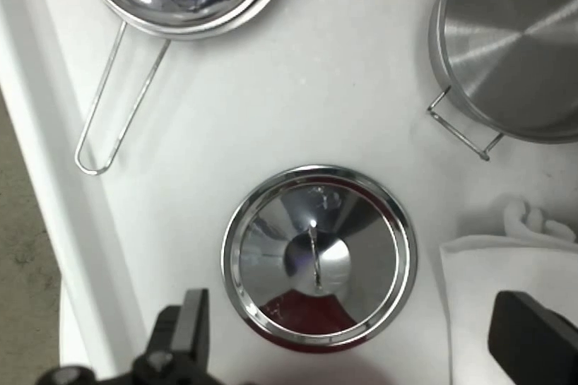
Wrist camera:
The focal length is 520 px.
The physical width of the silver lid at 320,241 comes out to 9.9 centimeters.
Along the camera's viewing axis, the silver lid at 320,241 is 26.6 centimeters out.
